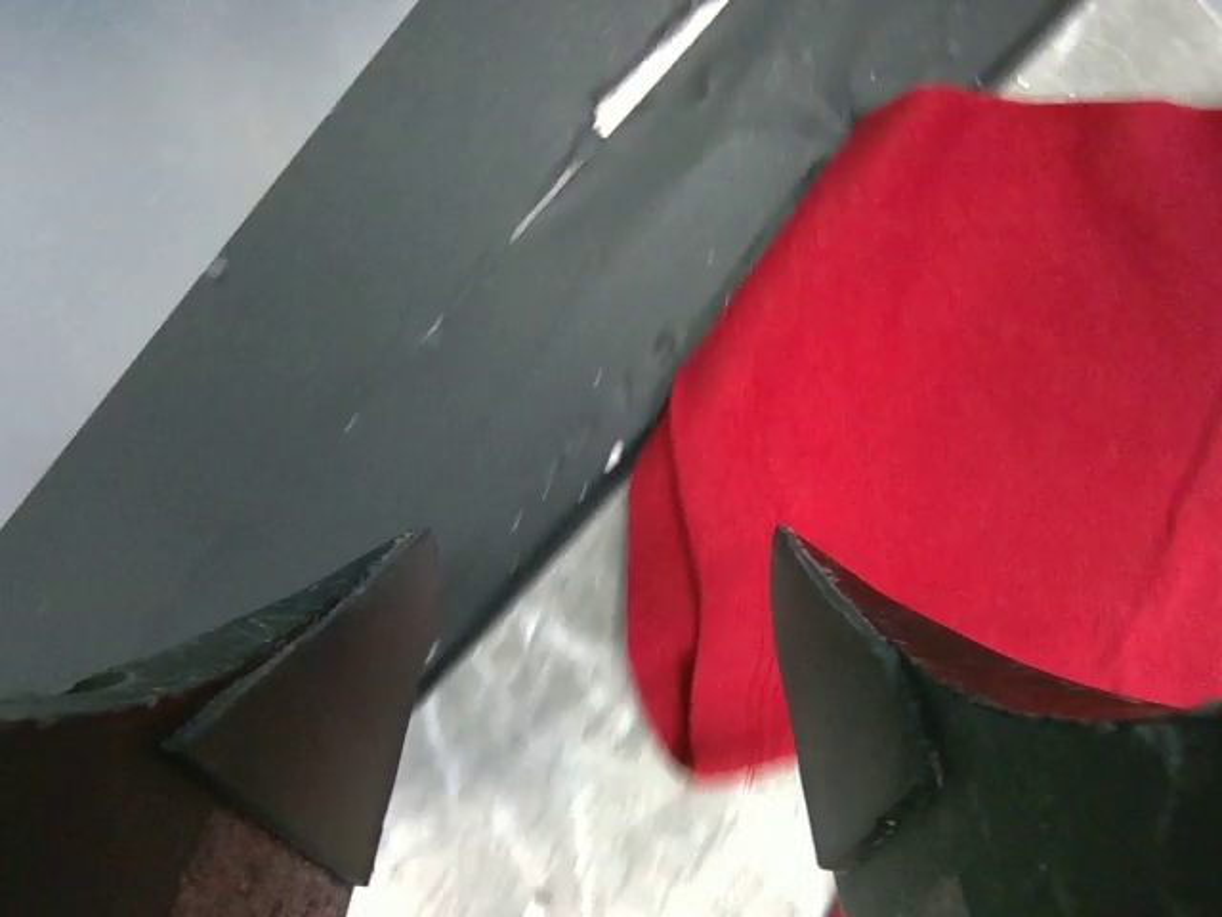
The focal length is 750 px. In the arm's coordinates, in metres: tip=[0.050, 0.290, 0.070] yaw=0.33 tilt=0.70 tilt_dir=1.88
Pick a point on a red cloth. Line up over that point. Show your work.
Red cloth: pixel (957, 381)
Spot straight below the gripper: (605, 482)
Gap right in the image: about 0.096 m
Gap up in the image: about 0.028 m
Image right, in the arm's axes = (cos(yaw), sin(yaw)) = (cos(0.33), sin(0.33)) = (0.946, 0.324)
Image up, in the arm's axes = (-sin(yaw), cos(yaw)) = (-0.324, 0.946)
Move = gap right * image right + gap up * image up = 0.096 * (0.946, 0.324) + 0.028 * (-0.324, 0.946) = (0.082, 0.058) m
Goal = tip + move = (0.050, 0.290) + (0.082, 0.058) = (0.132, 0.348) m
Length of the move = sqrt(0.082^2 + 0.058^2) = 0.100 m
Lined up before moving (within 0.02 m)? 0.100 >= 0.02, so no
